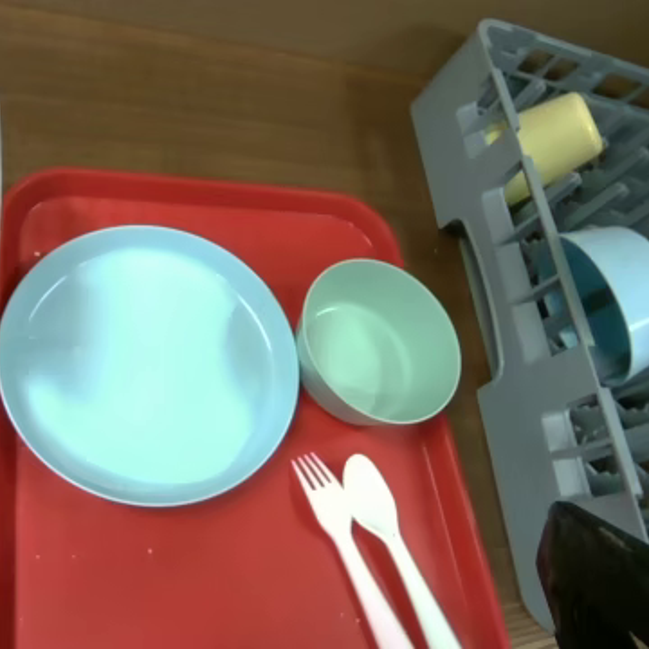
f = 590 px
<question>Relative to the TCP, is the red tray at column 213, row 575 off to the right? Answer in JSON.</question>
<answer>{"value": false}</answer>
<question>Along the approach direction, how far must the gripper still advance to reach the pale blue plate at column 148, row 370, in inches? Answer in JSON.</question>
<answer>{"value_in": 9.9}</answer>
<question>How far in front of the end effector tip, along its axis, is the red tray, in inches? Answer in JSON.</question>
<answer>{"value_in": 6.5}</answer>
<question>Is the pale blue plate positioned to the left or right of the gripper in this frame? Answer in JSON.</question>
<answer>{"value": "left"}</answer>
